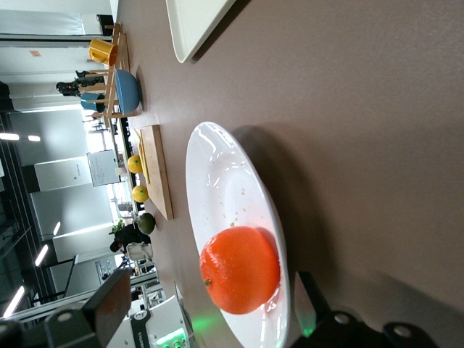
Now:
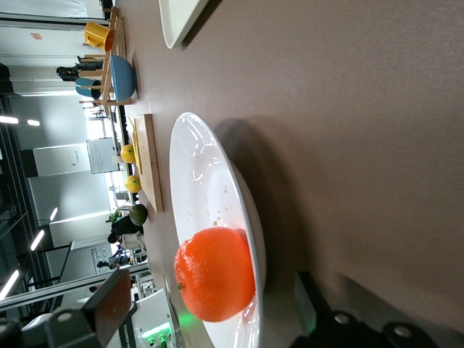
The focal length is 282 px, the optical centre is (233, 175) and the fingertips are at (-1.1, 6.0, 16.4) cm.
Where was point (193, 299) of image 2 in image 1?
[220, 293]
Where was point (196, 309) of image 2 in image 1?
[223, 302]
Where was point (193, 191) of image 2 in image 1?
[209, 196]
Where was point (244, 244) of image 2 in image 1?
[265, 241]
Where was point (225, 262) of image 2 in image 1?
[249, 257]
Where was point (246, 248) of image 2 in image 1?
[268, 244]
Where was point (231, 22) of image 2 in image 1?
[244, 38]
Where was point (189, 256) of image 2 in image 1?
[215, 253]
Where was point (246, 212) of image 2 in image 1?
[268, 210]
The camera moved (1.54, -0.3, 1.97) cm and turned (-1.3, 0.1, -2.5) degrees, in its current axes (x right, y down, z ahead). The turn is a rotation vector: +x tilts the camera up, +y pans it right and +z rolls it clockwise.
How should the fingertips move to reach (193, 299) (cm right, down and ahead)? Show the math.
In image 1: (220, 293)
Lens distortion: small
Without the rotation = (220, 293) rotated by (1.3, -0.1, 2.5) degrees = (215, 285)
Parallax in x = 215 − 193 = 22 px
Pixels from centre = 215 − 233 = -18 px
Depth = (focal length × move right − pixels from centre × move ahead) / parallax = (282 × 1.54 − (-18) × 1.97) / 22 = (434.28 − (-35.46)) / 22 = 469.74 / 22 = 21.4 cm
Right of the camera = (x − centre x) × depth / focal length = (193 − 233) × 21.4 / 282 = -3.0 cm
Down from the camera = (y − centre y) × depth / focal length = (299 − 175) × 21.4 / 282 = 9.4 cm
From the fingertips = (right, down, depth) − fingertips = (-3.0, 9.4, 21.4) − (-1.1, 6.0, 16.4) = (-1.9, 3.4, 5.0) cm
If I closed now, would that point be between the fingertips? no
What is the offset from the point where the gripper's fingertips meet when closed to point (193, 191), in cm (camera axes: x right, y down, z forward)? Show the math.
In image 1: (209, 196)
Lens distortion: small
Without the rotation = (209, 196) rotated by (1.3, -0.1, 2.5) degrees = (208, 189)
Parallax in x = 208 − 193 = 15 px
Pixels from centre = 208 − 233 = -25 px
Depth = (focal length × move right − pixels from centre × move ahead) / parallax = (282 × 1.54 − (-25) × 1.97) / 15 = (434.28 − (-49.25)) / 15 = 483.53 / 15 = 32.2 cm
Right of the camera = (x − centre x) × depth / focal length = (193 − 233) × 32.2 / 282 = -4.6 cm
Down from the camera = (y − centre y) × depth / focal length = (191 − 175) × 32.2 / 282 = 1.8 cm
From the fingertips = (right, down, depth) − fingertips = (-4.6, 1.8, 32.2) − (-1.1, 6.0, 16.4) = (-3.5, -4.2, 15.8) cm
If I closed now, would that point be between the fingertips? no
